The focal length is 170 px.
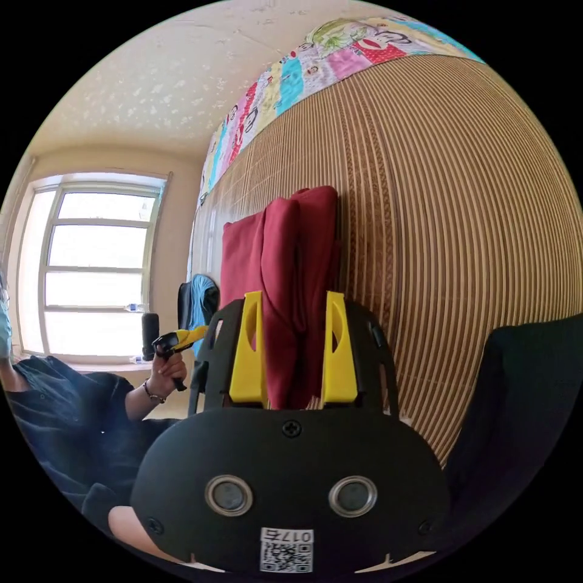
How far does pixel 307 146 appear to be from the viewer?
0.810 feet

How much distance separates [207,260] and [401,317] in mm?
681

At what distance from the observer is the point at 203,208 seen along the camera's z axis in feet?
2.53

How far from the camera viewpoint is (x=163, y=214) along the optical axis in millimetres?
1118

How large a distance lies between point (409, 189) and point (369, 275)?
11.1 cm

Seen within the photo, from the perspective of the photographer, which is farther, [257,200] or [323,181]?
[257,200]

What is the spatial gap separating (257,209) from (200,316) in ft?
1.51

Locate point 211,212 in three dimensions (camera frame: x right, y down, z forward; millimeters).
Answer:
(-357, -376, 652)

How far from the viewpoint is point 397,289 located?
0.509 ft

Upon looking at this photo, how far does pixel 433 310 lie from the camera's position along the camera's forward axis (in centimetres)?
12.8

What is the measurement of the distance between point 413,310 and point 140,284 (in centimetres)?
183.0

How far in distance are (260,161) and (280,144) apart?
83 mm

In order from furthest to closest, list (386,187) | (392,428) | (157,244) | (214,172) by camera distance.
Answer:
(157,244) > (214,172) > (386,187) > (392,428)

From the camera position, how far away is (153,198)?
1.19 meters

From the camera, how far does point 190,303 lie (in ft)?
2.37

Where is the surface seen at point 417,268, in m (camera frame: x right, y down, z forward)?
(0.126, -0.029, 0.140)

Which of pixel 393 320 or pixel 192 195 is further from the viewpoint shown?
pixel 192 195

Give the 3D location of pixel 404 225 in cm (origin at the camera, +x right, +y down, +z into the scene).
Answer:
(12.0, -7.7, 14.7)

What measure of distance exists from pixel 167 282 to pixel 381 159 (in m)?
1.60

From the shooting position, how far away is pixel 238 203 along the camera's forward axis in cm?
44.0

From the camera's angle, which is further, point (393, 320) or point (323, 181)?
point (323, 181)

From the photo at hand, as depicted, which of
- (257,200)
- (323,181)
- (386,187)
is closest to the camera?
(386,187)

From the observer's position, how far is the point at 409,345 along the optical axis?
0.14 metres
